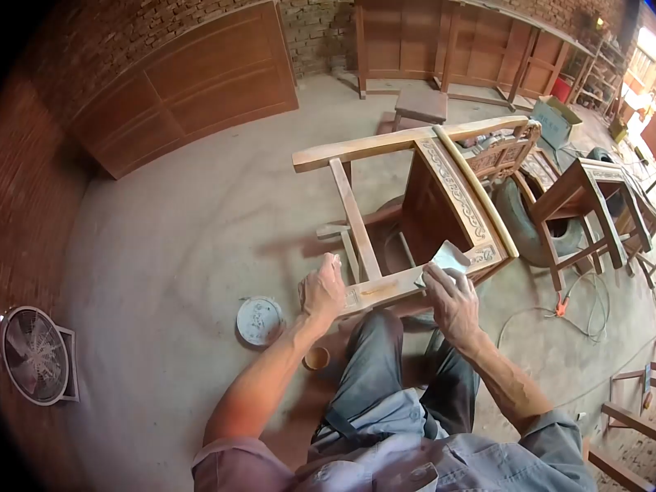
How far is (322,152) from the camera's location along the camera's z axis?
1.972ft

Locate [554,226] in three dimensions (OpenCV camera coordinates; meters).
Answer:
(1.267, -0.120, 0.992)

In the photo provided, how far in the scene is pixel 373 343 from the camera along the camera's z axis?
0.54m

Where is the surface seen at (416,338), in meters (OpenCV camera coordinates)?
(0.341, 0.362, 0.898)

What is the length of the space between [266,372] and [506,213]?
47.84 inches

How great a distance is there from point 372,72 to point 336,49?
38.8 centimetres

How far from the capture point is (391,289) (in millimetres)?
447

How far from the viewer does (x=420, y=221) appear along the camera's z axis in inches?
34.11

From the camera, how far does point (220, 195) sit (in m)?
1.43

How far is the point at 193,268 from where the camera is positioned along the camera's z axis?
49.38 inches

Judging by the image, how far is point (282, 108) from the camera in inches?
64.06

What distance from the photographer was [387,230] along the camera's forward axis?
0.97 metres

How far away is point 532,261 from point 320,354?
1.03m

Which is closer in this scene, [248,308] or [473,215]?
[473,215]

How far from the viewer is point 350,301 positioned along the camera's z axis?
0.45 meters

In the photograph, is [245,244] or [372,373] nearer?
[372,373]

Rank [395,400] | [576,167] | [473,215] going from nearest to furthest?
1. [395,400]
2. [473,215]
3. [576,167]

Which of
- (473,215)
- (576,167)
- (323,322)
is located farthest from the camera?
(576,167)

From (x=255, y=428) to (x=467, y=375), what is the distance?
0.45 m

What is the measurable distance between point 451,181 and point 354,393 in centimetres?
53.5

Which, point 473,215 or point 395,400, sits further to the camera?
point 473,215

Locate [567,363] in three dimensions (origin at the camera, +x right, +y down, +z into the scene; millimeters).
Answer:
(1151, 578, 699)

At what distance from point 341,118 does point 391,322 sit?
4.737ft
